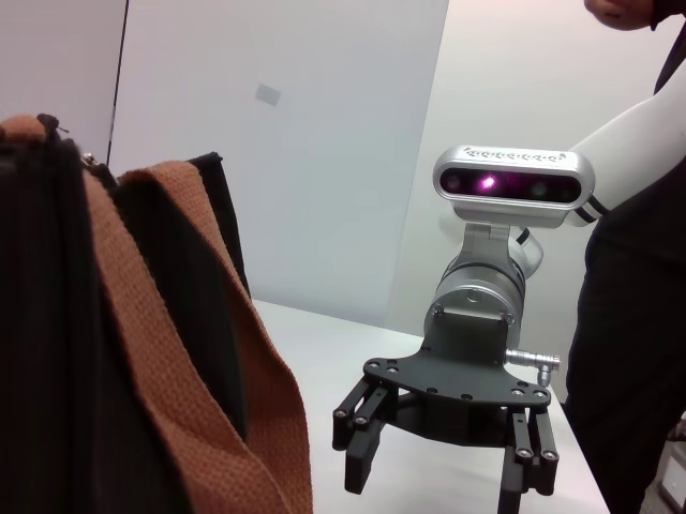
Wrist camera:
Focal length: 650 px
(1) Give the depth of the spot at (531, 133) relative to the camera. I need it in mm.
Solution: about 1502 mm
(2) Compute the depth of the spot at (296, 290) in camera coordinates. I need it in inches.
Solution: about 34.9 in
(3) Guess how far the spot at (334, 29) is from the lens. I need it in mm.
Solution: about 813 mm
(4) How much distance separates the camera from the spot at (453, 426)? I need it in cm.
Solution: about 30.1 cm
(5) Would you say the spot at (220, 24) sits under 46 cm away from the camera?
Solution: no
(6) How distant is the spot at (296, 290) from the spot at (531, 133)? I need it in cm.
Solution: about 86.0 cm
